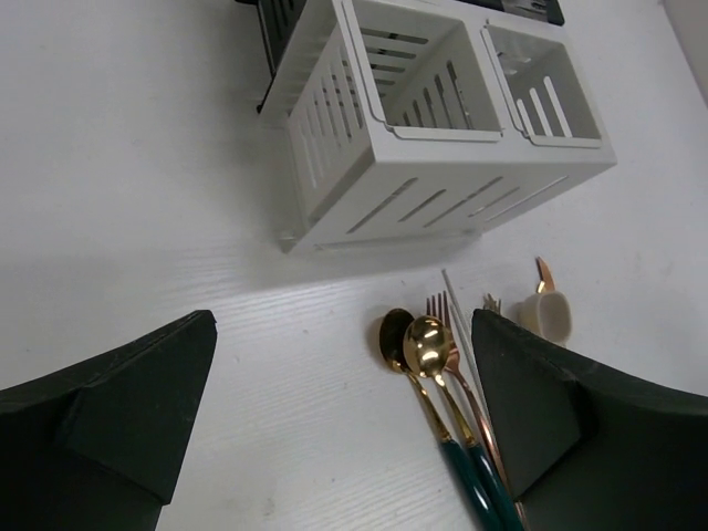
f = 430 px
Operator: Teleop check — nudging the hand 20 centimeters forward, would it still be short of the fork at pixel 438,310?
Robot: no
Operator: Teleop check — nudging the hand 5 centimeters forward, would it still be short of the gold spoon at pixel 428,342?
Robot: yes
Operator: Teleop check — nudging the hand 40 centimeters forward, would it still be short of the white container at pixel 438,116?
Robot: no
